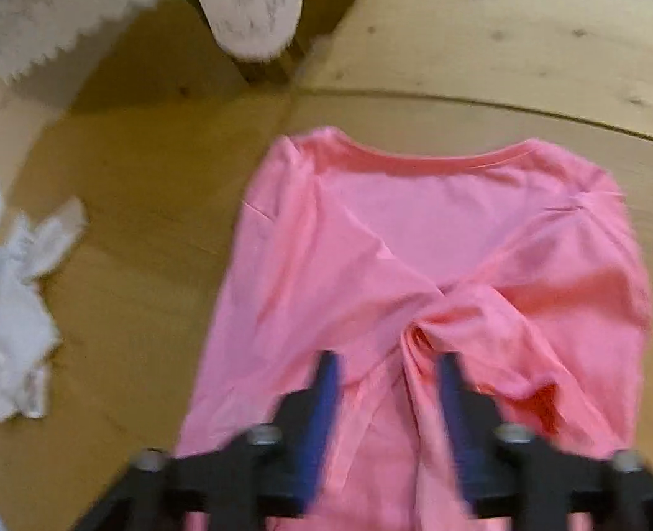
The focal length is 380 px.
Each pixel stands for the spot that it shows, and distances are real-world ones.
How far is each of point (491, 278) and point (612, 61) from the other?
22.0 cm

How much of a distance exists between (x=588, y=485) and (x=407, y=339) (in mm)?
144

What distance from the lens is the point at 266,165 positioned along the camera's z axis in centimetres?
26.9

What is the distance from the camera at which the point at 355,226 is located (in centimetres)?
23.4

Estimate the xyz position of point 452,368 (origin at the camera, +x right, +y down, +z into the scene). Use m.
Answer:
(0.036, 0.030, 0.104)

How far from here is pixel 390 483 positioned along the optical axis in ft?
0.577

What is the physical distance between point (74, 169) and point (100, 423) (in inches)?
14.80

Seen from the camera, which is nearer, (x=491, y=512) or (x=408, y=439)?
(x=491, y=512)

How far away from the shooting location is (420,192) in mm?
229

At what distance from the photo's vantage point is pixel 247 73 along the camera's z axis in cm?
34.9

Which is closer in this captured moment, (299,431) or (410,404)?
(299,431)

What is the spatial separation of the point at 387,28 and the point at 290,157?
17.5cm

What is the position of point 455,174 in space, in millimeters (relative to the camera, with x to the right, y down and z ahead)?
(80, -57, 225)

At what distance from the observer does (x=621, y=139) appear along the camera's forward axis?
19.0 centimetres

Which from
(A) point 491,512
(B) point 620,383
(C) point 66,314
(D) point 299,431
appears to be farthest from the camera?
(C) point 66,314

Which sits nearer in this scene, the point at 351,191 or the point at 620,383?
the point at 620,383

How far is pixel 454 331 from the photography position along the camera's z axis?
0.625ft

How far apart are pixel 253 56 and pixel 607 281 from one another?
0.879 feet

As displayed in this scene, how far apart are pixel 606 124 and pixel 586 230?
9.3 cm

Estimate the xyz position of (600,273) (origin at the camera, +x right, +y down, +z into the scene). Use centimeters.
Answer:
(14.7, 0.4, 16.8)

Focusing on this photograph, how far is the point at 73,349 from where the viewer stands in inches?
12.69

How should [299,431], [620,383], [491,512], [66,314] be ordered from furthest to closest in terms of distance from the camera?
[66,314] → [620,383] → [299,431] → [491,512]

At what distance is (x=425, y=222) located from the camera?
22.0 cm
